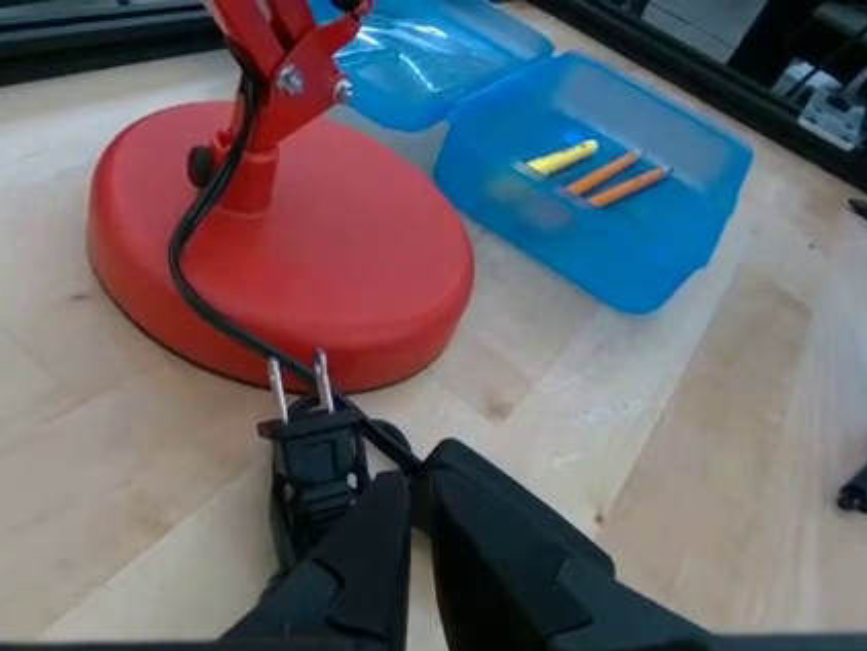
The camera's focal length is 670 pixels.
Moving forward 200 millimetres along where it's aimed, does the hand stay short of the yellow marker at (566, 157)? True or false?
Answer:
true
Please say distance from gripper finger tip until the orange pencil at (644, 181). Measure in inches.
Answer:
approximately 14.7 inches
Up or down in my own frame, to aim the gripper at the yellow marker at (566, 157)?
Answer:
up
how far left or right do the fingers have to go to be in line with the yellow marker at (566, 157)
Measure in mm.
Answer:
right: 117 millimetres
